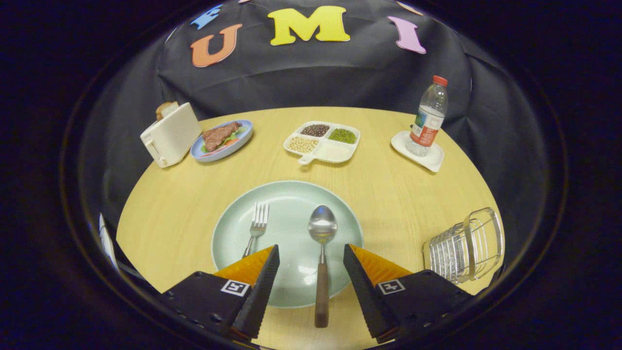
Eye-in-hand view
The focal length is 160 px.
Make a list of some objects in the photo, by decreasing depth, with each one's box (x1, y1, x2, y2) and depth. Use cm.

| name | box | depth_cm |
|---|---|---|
| cooked steak | [203, 122, 242, 152] | 35.5 |
| blue oval plate | [190, 120, 253, 162] | 33.4 |
| white divided tray | [283, 121, 361, 165] | 32.7 |
| clear plastic bottle | [405, 75, 448, 157] | 24.2 |
| light green plate | [211, 181, 363, 308] | 23.5 |
| silver fork | [242, 202, 269, 258] | 20.8 |
| spoon with brown handle | [308, 205, 337, 328] | 19.8 |

